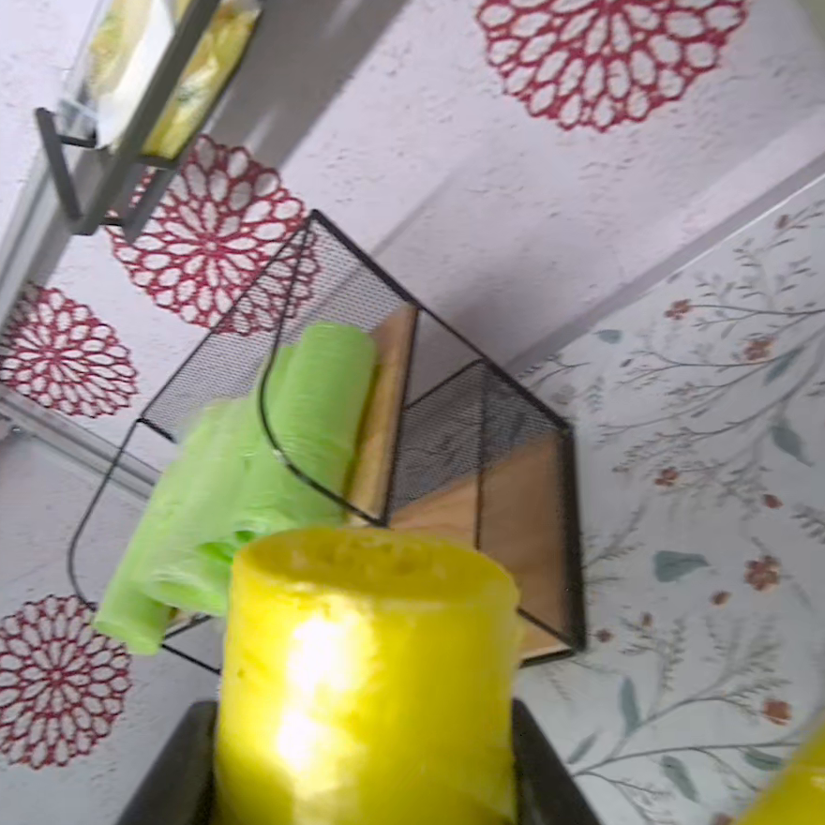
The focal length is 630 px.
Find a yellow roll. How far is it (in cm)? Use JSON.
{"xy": [364, 824], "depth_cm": 6.7}
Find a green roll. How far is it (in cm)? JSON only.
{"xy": [320, 390], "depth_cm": 36.6}
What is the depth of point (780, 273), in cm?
40.5
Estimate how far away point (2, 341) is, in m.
0.751
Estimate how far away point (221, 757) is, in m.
0.078
